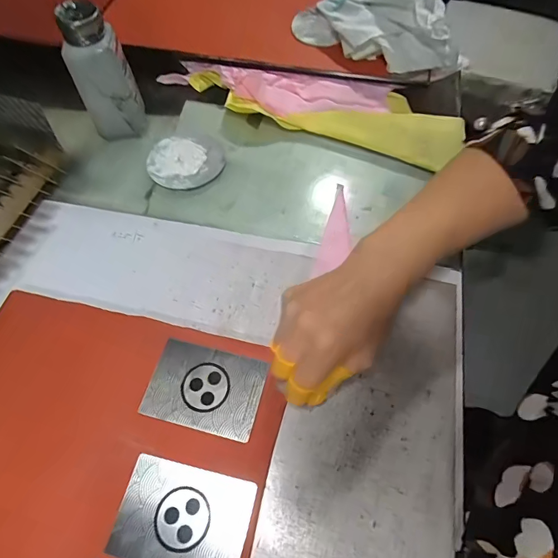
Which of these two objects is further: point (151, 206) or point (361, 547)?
point (151, 206)

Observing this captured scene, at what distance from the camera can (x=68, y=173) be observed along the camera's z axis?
1.489 feet

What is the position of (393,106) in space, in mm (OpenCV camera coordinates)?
(136, -203, 473)

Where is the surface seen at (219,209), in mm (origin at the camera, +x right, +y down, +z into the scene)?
(-62, -72, 415)

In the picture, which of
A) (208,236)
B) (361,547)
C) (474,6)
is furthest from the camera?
(474,6)

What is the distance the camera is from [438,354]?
33.0 cm

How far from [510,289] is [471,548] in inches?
13.79

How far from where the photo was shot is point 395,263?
28.6 centimetres

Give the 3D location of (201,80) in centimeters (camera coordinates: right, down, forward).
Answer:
(-9.7, -25.0, 50.4)

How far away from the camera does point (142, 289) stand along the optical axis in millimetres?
366

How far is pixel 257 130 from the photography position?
0.477 m

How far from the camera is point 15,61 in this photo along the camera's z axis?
48.9cm

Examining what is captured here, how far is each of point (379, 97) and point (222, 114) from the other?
7.46 inches

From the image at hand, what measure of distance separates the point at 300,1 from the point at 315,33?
0.580 feet

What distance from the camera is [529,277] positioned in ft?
1.537

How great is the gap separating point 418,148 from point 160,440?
15.17 inches

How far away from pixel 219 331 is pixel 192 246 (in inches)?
3.67

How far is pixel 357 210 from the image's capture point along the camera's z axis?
1.351 ft

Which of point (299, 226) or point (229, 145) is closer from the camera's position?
point (299, 226)

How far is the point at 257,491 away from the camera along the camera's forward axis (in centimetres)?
27.6

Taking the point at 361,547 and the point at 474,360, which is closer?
the point at 361,547

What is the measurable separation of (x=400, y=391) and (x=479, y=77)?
0.812 meters

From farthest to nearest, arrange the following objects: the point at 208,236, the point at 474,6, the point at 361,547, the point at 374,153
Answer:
the point at 474,6 > the point at 374,153 > the point at 208,236 > the point at 361,547
